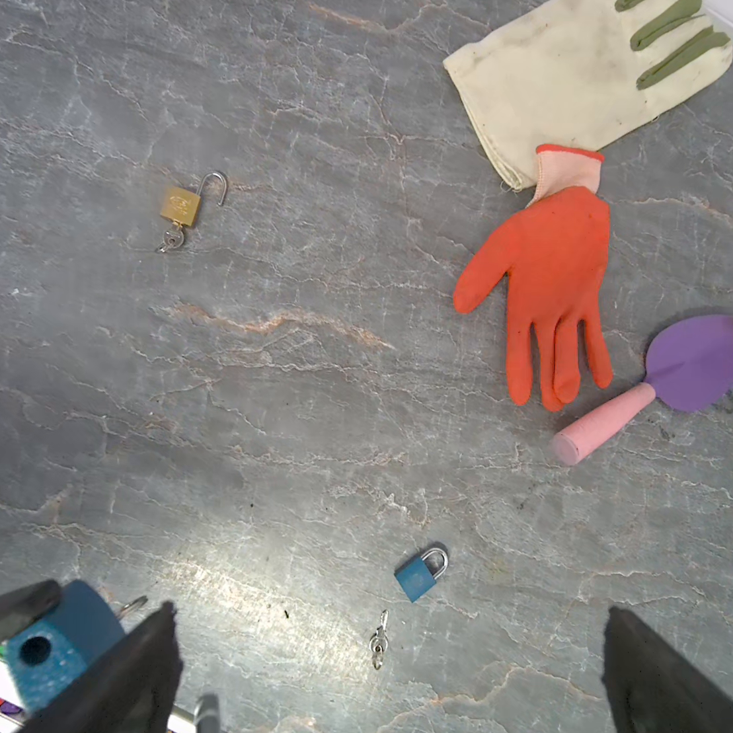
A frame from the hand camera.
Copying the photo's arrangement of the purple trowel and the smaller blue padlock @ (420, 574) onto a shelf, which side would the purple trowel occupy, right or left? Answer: right
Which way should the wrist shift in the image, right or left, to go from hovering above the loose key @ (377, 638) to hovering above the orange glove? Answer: right
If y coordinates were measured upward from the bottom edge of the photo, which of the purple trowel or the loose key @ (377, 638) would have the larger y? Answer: the purple trowel
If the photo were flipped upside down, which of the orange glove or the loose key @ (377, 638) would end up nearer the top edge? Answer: the loose key
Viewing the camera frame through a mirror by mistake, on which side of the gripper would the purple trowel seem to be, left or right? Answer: left
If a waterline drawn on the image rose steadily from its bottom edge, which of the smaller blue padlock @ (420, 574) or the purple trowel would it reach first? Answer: the smaller blue padlock
